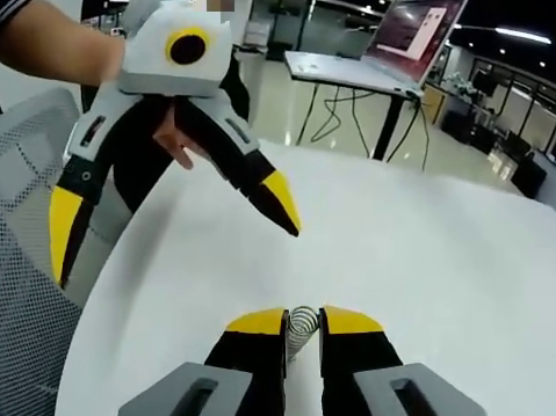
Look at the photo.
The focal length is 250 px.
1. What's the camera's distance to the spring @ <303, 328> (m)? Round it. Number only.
0.1
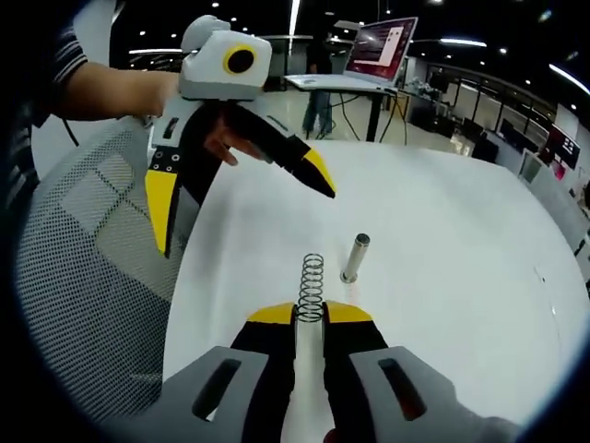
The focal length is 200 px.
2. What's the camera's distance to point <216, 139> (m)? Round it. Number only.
0.2
